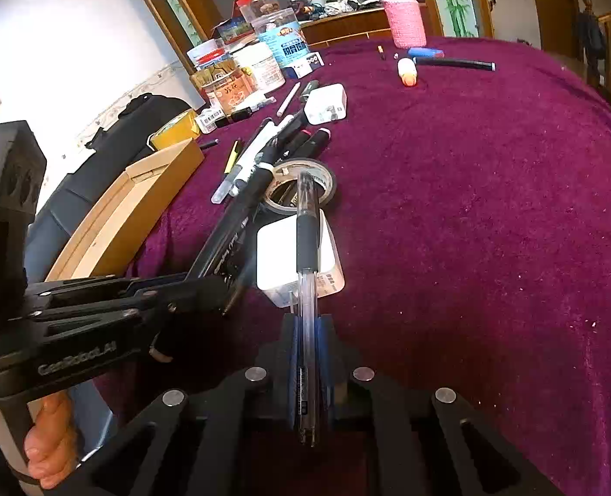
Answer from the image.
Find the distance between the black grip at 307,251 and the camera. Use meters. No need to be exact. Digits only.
0.14
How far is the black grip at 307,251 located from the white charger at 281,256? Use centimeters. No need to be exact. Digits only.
2
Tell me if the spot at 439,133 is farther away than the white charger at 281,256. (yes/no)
Yes
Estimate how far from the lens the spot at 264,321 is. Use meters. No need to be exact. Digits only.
0.15
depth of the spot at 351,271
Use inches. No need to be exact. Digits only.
6
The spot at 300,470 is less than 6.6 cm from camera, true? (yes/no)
No
